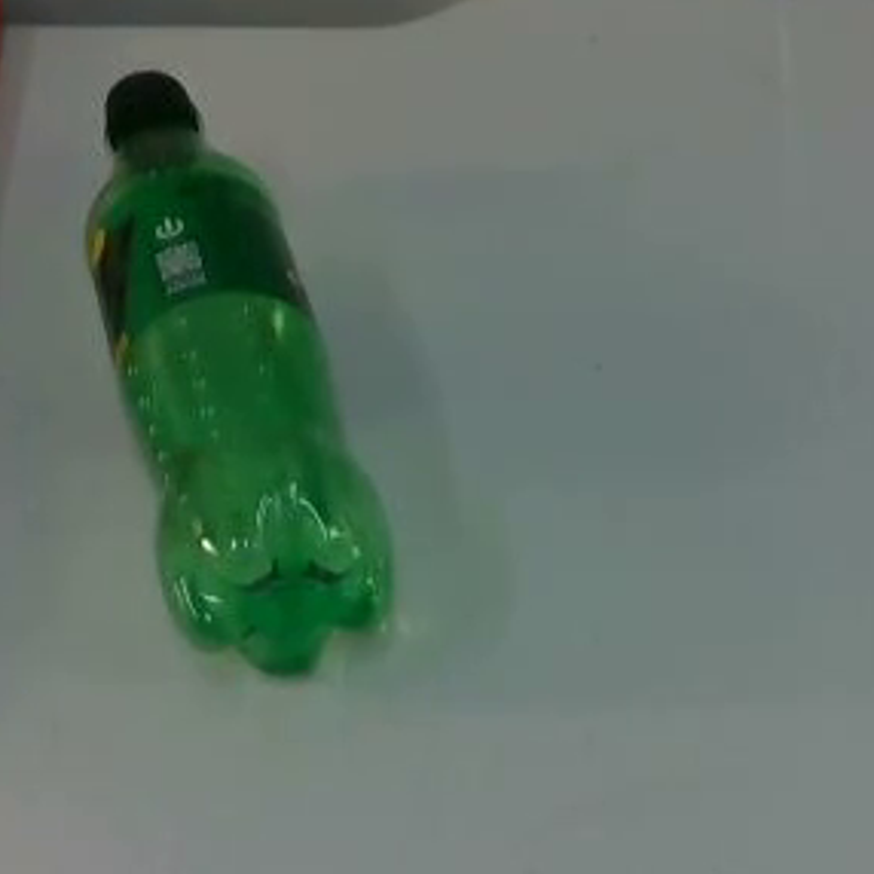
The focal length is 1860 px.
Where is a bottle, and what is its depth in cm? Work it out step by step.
Pixel: (270, 514)
Endpoints: (125, 393), (322, 348)
Apparent size = sqrt((322 - 125)**2 + (393 - 348)**2) = 202 px
True size ~ 5.6 cm
Distance = focal length * true size / apparent size = 1860 * 5.6 / 202 = 51.6 cm
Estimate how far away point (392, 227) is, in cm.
63.0
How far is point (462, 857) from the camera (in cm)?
46.6
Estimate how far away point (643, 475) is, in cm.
55.3
